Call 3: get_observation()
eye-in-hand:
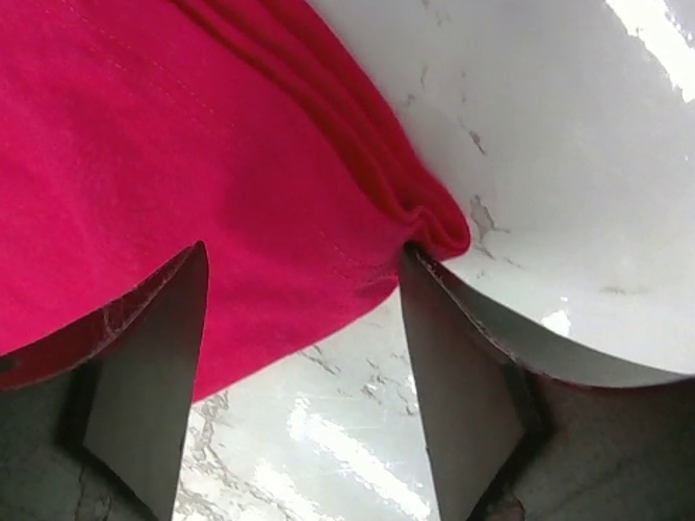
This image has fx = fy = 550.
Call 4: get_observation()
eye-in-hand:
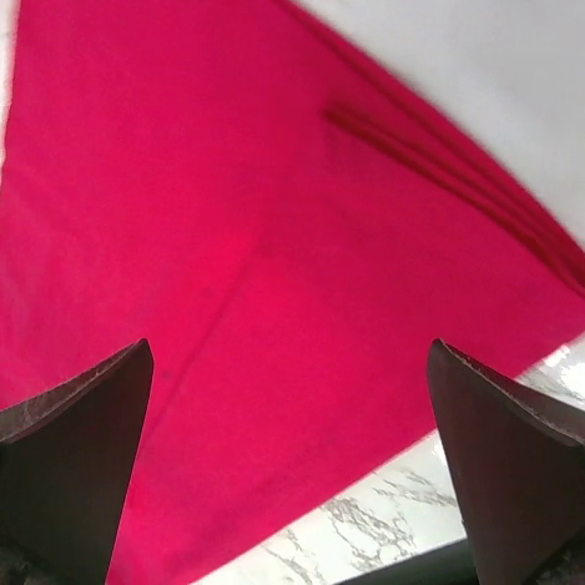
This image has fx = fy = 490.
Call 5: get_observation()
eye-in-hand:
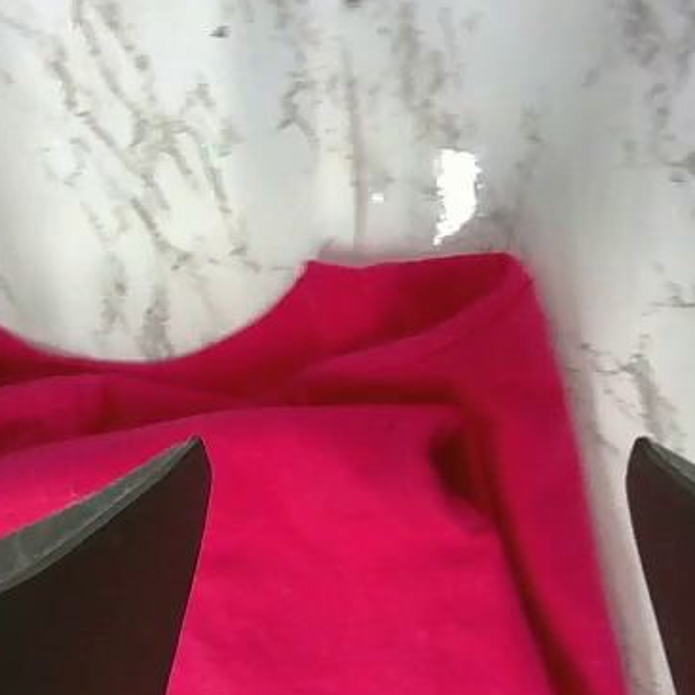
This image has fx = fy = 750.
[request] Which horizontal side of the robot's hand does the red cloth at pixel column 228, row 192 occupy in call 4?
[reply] Left
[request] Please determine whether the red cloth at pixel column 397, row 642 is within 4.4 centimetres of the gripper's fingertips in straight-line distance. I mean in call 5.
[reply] No
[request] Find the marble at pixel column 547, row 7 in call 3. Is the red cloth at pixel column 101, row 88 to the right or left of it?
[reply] Left
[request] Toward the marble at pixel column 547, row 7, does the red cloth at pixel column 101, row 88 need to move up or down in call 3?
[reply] Up
